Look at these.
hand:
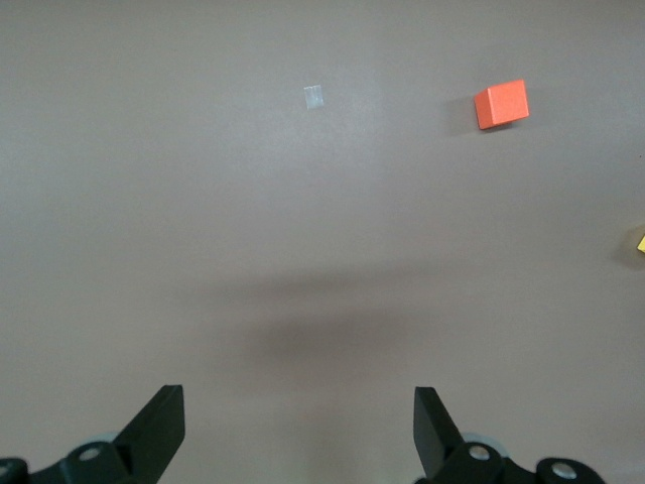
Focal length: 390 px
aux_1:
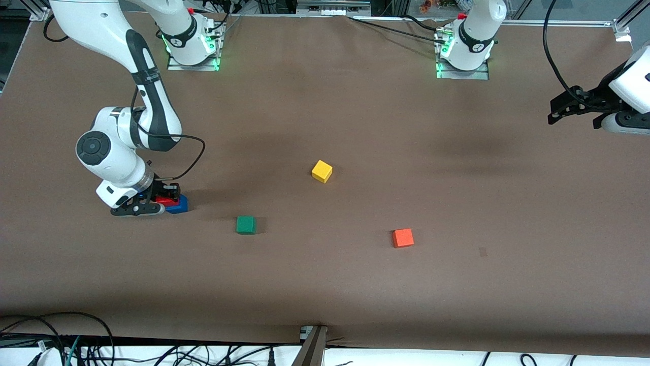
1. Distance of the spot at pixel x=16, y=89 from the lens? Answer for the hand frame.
~55.0 centimetres.
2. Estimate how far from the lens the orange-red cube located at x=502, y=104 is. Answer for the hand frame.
~51.9 centimetres.
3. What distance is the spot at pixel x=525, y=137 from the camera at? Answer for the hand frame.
~57.0 centimetres.
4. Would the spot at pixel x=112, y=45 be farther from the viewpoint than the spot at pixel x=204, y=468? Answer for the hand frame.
No.
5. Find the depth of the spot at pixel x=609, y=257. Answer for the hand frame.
~59.9 centimetres.
